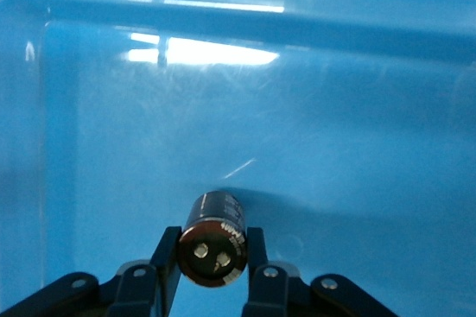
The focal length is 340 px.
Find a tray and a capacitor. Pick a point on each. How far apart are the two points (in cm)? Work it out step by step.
Tray: at (7, 138), depth: about 20.6 cm
Capacitor: at (213, 239), depth: about 13.7 cm
Difference across the image: about 13.8 cm
Depth difference = 20.6 - 13.7 = 6.9 cm
Straight-line distance = sqrt(difference across the image^2 + depth difference^2) = sqrt(13.8^2 + 6.9^2) = 15.4 cm
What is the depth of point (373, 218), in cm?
17.2
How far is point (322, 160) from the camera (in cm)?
17.4
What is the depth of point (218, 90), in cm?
18.2
